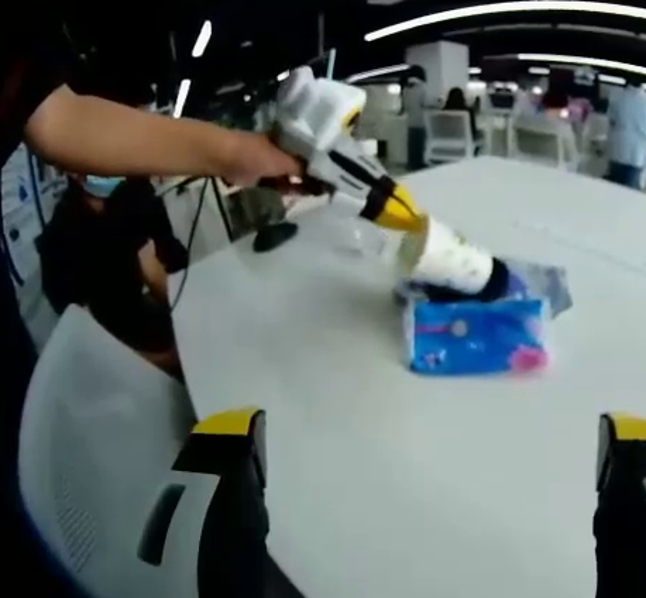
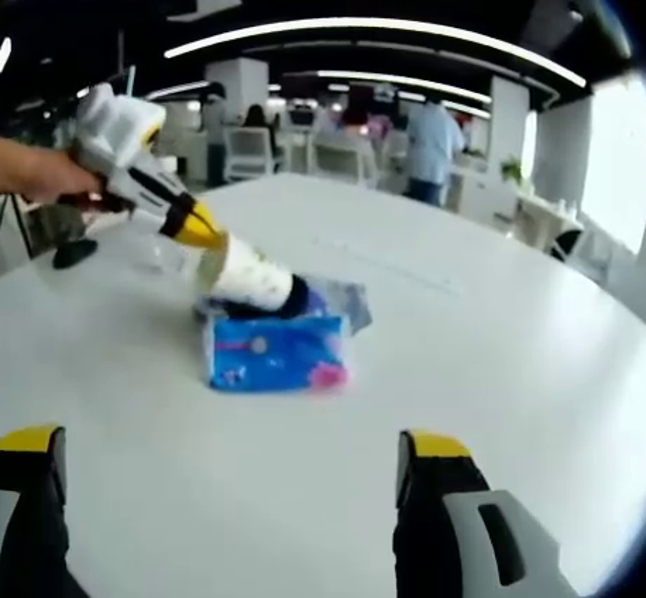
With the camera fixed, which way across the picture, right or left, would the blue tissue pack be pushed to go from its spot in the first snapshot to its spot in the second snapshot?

Left

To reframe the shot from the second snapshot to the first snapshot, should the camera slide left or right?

Left

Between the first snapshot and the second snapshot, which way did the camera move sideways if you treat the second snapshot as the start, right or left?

Left

